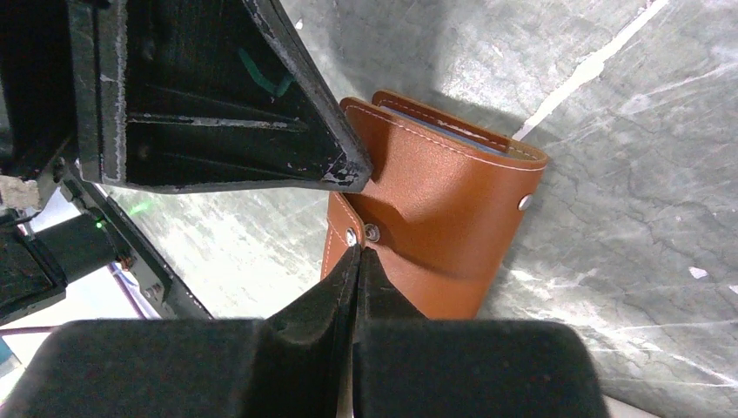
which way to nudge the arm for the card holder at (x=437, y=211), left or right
Right
